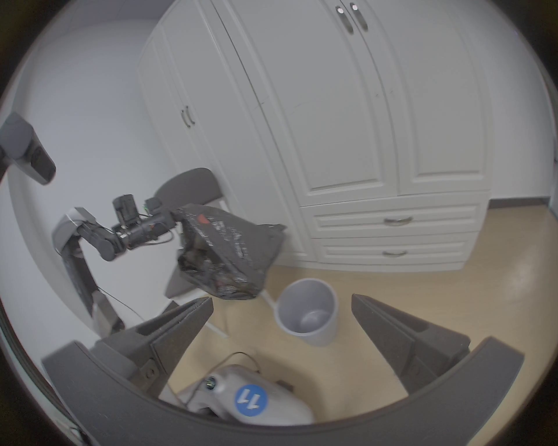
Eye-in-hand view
What's the depth of the surface at (263, 207) in this frame (centimetres)?
Answer: 75.3 cm, roughly.
Work out how far the surface at (355, 199) is from the camera's viewpoint. Report lengths in centimetres.
Answer: It's about 52.7 cm away.
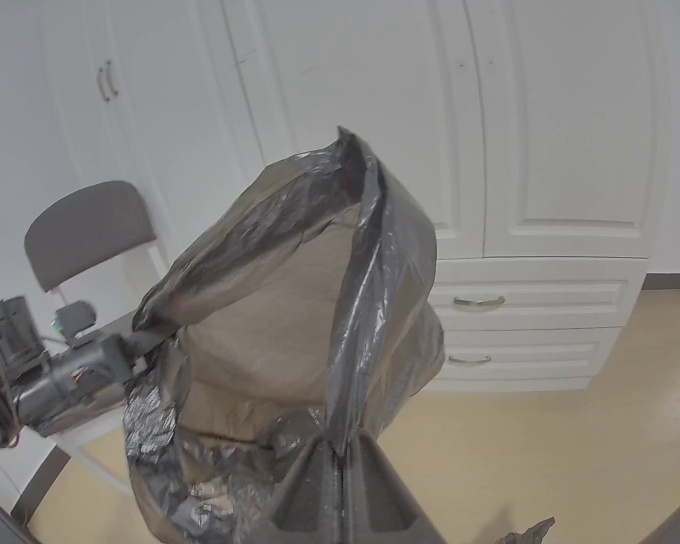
What's the depth of the surface at (415, 127) in this frame (centimetres)?
Answer: 39.1 cm, roughly.
Work out how far the surface at (120, 284) is from the camera's viewpoint. Report lengths in centimetres.
Answer: It's about 83.2 cm away.
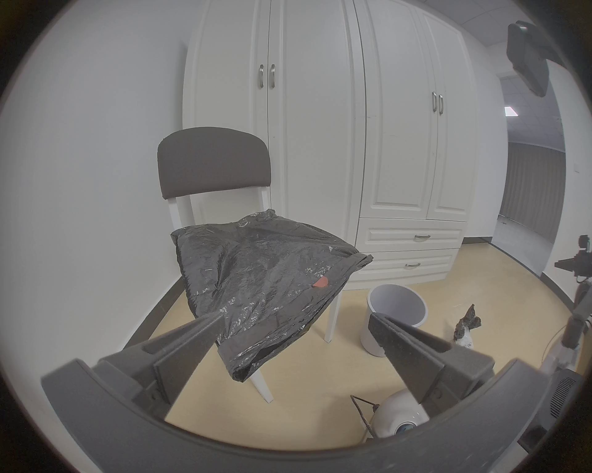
What's the depth of the surface at (287, 265) in this frame (centimetres)?
Answer: 31.7 cm, roughly.
Work out how far the surface at (432, 236) is from the camera's viewpoint. Report lengths in centimetres.
Answer: It's about 73.0 cm away.
